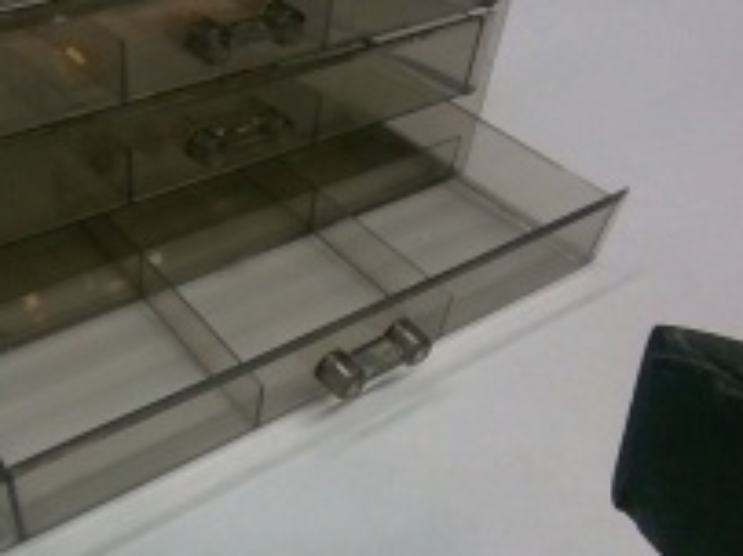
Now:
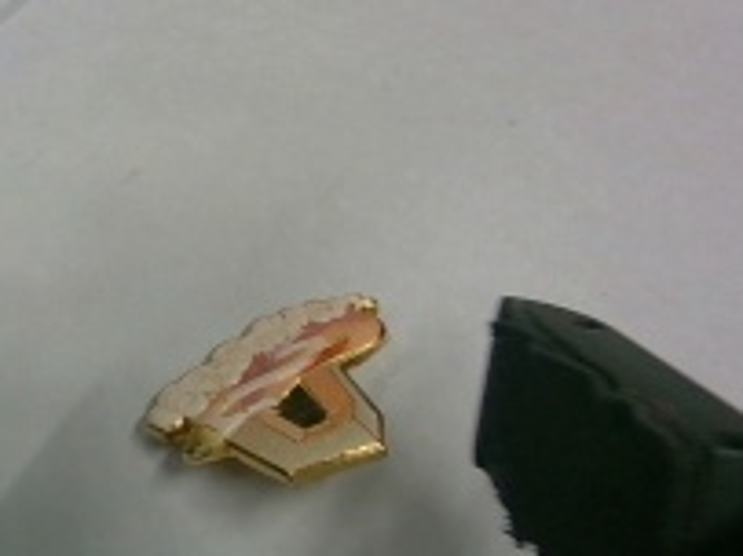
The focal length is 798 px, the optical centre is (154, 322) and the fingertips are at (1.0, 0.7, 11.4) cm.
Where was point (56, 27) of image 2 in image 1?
[569, 344]
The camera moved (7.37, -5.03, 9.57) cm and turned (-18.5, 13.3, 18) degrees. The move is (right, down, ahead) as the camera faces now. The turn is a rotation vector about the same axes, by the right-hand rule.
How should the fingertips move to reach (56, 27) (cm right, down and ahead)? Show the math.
Same point in image 1: (569, 344)
Lens distortion: small
Corrected for the turn = (569, 344) rotated by (18.5, -13.3, -18) degrees = (323, -9)
Disparity in x = 323 - 56 = 267 px
Pixels from centre = 323 - 154 = 169 px
Depth = (focal length · move right - pixels from centre · move ahead) / disparity = (798 · 7.37 - 169 · 9.57) / 267 = (5881.26 - 1617.33) / 267 = 4263.93 / 267 = 16.0 cm
Right of the camera = (x - centre x) · depth / focal length = (56 - 154) · 16.0 / 798 = -2.0 cm
Down from the camera = (y - centre y) · depth / focal length = (27 - 322) · 16.0 / 798 = -5.9 cm
Offset = (right, down, depth) - fingertips = (-2.0, -5.9, 16.0) - (1.0, 0.7, 11.4) = (-3.0, -6.6, 4.6) cm
Between the fingers? no
